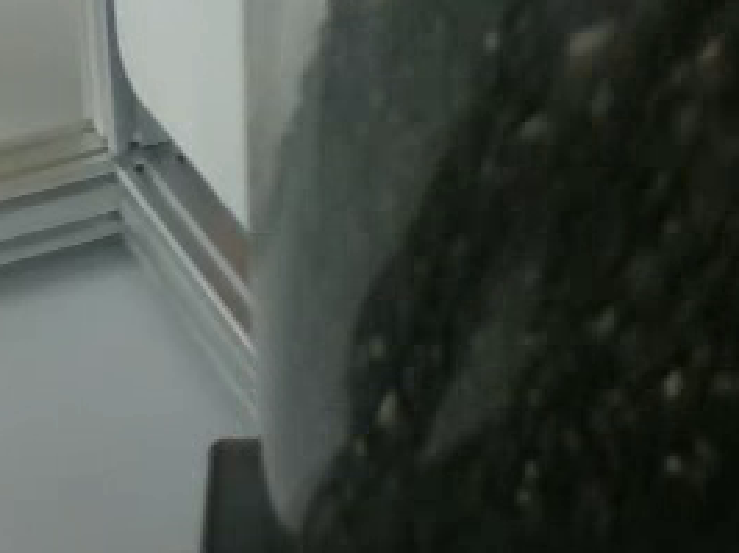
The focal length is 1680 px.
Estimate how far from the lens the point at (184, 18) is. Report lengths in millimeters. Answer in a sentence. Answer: The point at (184, 18) lies at roughly 737 millimeters from the camera.
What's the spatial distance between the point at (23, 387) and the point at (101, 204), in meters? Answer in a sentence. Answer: The point at (101, 204) lies at a distance from the point at (23, 387) of about 0.149 meters.
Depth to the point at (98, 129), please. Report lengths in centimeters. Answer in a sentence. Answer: In this image, the depth of the point at (98, 129) is roughly 103.1 centimeters.
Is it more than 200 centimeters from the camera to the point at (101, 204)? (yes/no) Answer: No
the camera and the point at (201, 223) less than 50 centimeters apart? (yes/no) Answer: No
